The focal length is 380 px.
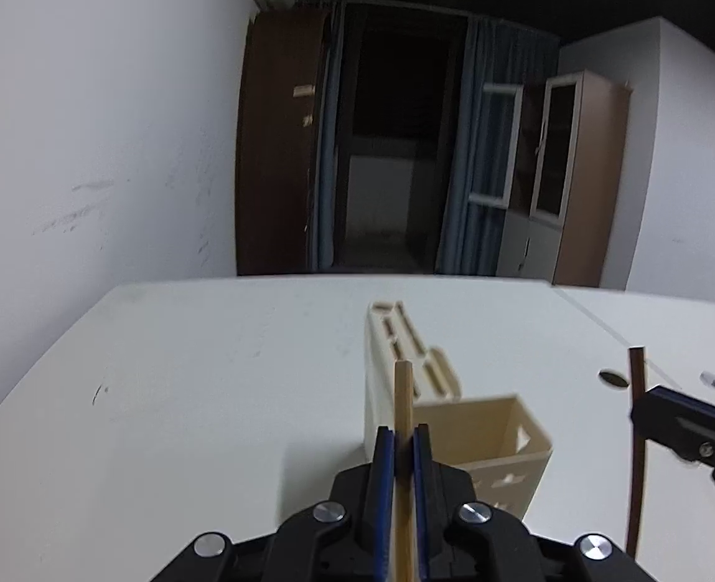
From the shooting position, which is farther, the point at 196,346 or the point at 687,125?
the point at 687,125

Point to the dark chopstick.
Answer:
(637,478)

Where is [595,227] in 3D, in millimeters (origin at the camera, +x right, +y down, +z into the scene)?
(1473, -454, 2065)

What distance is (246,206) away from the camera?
88.21 inches

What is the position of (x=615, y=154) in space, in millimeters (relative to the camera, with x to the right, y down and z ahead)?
(1562, -937, 1897)

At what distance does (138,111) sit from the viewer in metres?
0.955

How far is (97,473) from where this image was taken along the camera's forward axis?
1.052 feet

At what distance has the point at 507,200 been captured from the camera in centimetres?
273.4

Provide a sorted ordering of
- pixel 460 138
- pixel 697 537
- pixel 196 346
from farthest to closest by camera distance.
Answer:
pixel 460 138
pixel 196 346
pixel 697 537

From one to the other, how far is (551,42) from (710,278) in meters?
2.335

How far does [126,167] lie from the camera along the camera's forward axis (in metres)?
0.952

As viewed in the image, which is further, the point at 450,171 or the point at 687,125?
the point at 450,171

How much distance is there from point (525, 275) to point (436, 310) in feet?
6.549

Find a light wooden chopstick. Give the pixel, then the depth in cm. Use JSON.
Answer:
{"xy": [404, 490], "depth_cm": 9.7}

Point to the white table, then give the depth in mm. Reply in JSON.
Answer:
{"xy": [195, 397], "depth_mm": 470}

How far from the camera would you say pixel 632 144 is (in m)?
1.792

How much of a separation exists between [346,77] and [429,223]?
1.477 m

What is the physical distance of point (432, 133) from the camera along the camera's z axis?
312.1 cm

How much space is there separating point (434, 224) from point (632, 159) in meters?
1.766

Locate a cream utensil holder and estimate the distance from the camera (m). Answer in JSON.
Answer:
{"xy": [475, 434], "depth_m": 0.213}

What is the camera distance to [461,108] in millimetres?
2752
